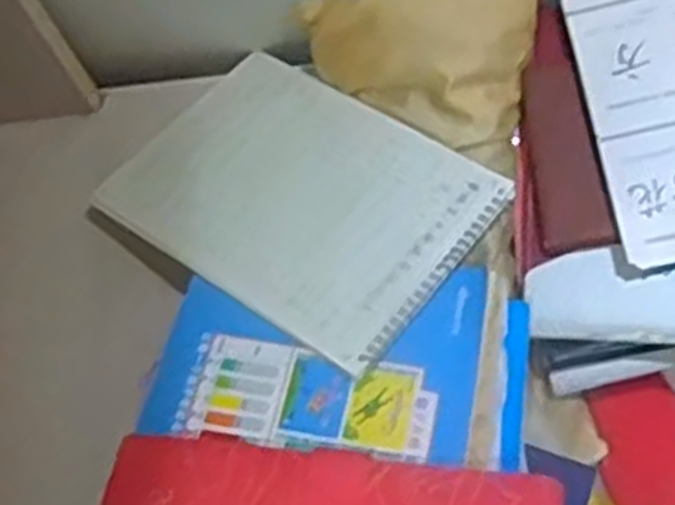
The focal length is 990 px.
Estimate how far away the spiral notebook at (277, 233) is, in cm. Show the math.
Endpoints: (180, 114), (442, 284)
Actual size ≈ 23.3 cm
Size in the image = √((442 − 180)² + (284 − 114)²) = 312 px
Distance from the camera = focal length × actual size / size in the image = 990 × 23.3 / 312 = 73.9 cm
